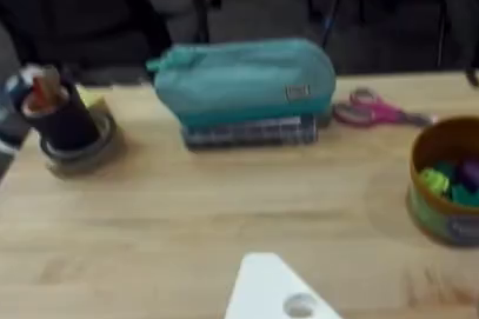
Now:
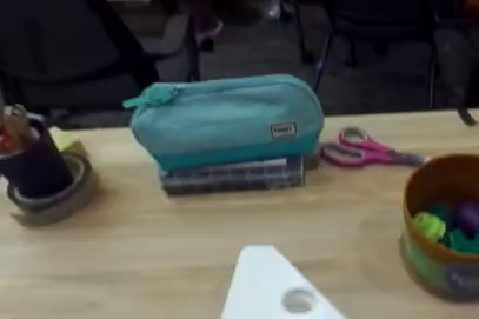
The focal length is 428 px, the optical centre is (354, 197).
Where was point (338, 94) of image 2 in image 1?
[345, 51]
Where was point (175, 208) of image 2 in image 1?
[197, 162]
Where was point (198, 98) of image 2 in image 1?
[217, 61]
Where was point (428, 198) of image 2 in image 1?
[434, 155]
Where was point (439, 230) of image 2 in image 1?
[443, 184]
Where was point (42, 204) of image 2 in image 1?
[73, 157]
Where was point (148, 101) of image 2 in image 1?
[171, 64]
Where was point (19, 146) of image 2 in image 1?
[52, 104]
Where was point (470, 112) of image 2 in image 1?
[477, 74]
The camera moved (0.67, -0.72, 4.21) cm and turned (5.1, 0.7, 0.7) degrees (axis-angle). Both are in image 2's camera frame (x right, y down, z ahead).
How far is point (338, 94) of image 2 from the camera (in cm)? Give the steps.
Match in image 1: (345, 51)
Lens distortion: small
Without the rotation = (345, 51) rotated by (-5.1, -0.7, -0.7) degrees = (339, 92)
Parallax in y = 92 - 94 = -2 px, too small to triangulate
Depth ~ 232.3 cm
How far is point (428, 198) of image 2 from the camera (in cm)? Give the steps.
Match in image 1: (434, 155)
Lens distortion: small
Without the rotation = (434, 155) rotated by (-5.1, -0.7, -0.7) degrees = (428, 192)
Parallax in y = 192 - 198 = -6 px, too small to triangulate
Depth ~ 50.9 cm
